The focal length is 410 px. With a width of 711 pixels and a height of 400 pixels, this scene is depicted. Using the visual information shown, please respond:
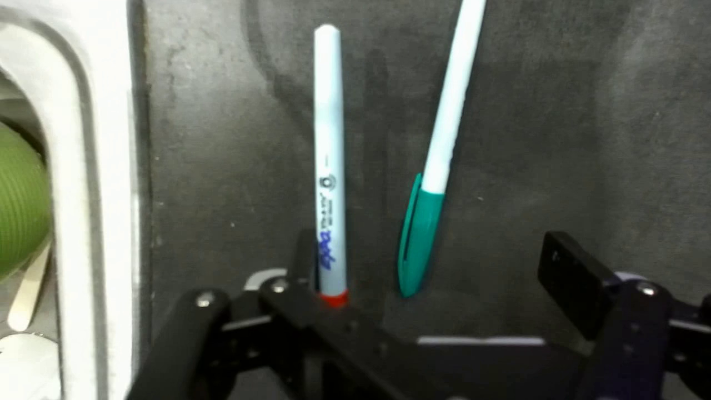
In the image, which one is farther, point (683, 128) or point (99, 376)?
point (99, 376)

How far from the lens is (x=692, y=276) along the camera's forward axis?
195 mm

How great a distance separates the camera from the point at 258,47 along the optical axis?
171 mm

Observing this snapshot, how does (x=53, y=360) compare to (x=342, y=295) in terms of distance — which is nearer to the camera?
(x=342, y=295)

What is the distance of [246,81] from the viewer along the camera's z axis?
0.175 meters

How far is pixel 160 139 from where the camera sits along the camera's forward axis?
0.601 ft

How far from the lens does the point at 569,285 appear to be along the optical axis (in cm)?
14.0

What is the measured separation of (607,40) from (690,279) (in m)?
0.121

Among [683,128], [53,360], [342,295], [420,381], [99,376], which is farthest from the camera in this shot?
[53,360]

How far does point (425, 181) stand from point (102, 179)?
0.148m

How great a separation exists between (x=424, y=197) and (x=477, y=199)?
1.11 inches

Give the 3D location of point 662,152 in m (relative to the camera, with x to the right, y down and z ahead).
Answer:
(0.134, -0.021, 0.179)

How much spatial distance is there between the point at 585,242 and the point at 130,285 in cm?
22.2

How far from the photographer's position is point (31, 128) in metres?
0.294

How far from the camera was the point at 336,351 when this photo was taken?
85 mm

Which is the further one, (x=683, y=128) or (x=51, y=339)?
(x=51, y=339)

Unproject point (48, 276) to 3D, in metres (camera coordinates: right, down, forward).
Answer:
(-0.257, 0.064, 0.340)

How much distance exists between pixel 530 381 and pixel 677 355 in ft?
0.203

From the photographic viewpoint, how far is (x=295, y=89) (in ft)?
0.575

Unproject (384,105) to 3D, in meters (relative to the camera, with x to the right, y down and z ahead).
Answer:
(0.012, -0.041, 0.176)

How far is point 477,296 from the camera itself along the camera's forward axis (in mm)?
201

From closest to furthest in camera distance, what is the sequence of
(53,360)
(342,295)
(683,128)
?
(342,295) → (683,128) → (53,360)

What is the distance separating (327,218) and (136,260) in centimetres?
11.1
